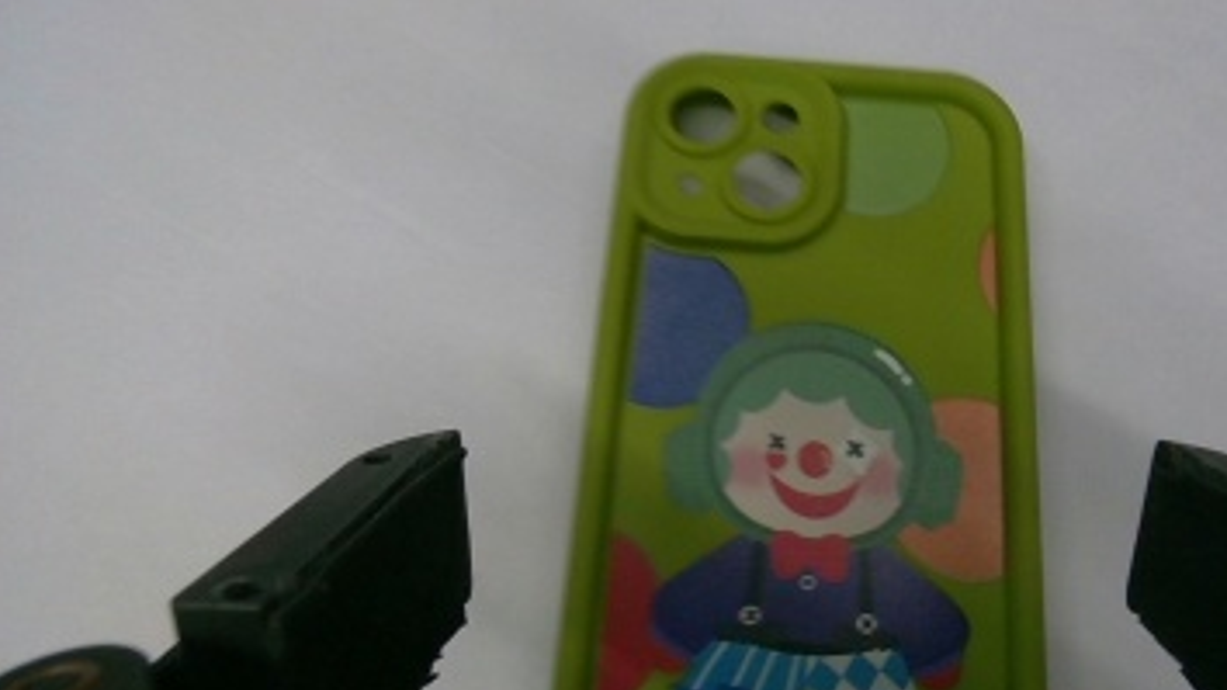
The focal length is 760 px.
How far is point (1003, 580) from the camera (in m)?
0.127
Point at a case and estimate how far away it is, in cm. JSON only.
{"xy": [892, 306], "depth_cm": 13.7}
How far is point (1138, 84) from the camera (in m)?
0.157
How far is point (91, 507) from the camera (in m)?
0.133
